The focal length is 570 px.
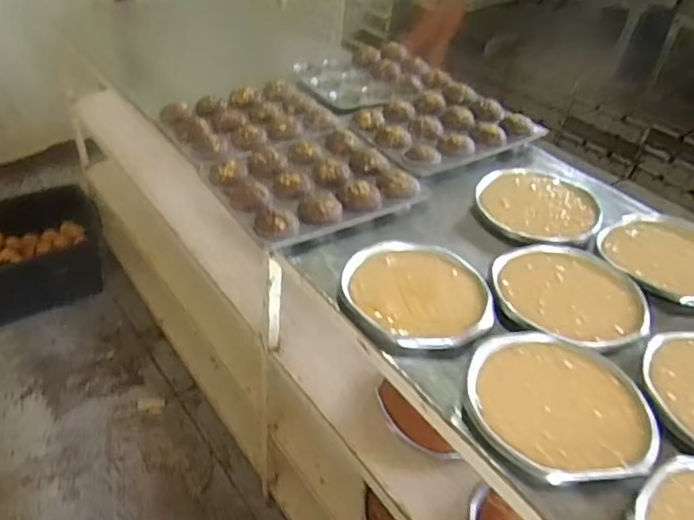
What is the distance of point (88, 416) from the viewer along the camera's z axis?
5.130ft

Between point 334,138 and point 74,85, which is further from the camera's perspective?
point 74,85

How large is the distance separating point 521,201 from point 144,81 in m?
1.433

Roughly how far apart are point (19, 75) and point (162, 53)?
2.598 feet

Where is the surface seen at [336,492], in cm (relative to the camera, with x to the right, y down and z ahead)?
(-2.7, 46.5, 113.3)

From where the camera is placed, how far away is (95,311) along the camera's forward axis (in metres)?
1.845

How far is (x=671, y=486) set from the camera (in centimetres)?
63.1

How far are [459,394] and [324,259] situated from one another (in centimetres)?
32.0

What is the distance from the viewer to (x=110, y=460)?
1473 mm

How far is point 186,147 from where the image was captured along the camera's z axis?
106.3 centimetres

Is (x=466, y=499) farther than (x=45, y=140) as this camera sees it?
No

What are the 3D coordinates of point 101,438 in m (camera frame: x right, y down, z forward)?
(-0.702, 0.511, 1.516)

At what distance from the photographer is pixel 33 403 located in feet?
5.078

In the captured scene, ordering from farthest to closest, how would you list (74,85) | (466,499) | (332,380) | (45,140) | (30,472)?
1. (45,140)
2. (74,85)
3. (30,472)
4. (332,380)
5. (466,499)

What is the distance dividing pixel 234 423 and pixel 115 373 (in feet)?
1.498

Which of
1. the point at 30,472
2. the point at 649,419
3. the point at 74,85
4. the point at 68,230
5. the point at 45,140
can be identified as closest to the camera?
the point at 649,419

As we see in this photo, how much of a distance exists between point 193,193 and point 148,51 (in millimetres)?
811

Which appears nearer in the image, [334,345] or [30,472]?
[334,345]

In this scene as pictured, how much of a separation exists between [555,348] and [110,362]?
1.406m

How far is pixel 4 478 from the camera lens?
1.376 m

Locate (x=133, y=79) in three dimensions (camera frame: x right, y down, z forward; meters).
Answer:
(-0.736, -0.621, 1.869)

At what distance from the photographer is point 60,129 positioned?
2.376m

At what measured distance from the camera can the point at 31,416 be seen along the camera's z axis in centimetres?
151.4
